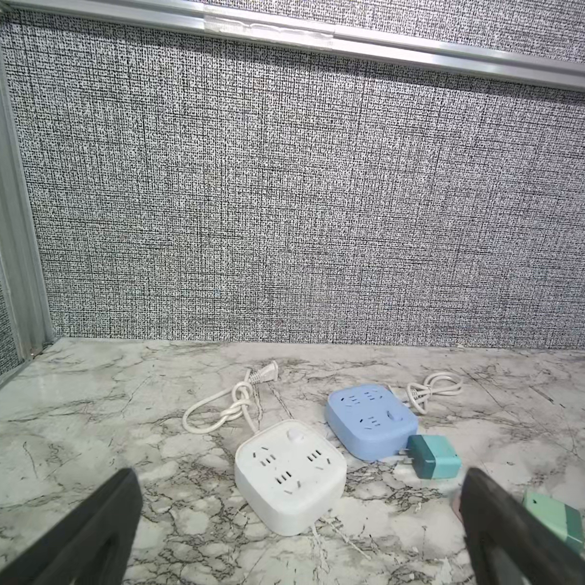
What's the camera depth reading for the white power strip at (x=291, y=468)?
A. 93.5 cm
B. 32.9 cm
C. 19.5 cm
D. 55.5 cm
=> B
What's the camera depth reading for the teal plug at (x=437, y=464)?
A. 74.0 cm
B. 35.9 cm
=> B
What width must the gripper clear to close on the white power strip at (x=291, y=468)?
A. 5.1 cm
B. 10.0 cm
=> B
Between the teal plug at (x=437, y=464) and the white power strip at (x=291, y=468), how far is it?
A. 6.8 cm
B. 16.3 cm
C. 10.5 cm
=> B
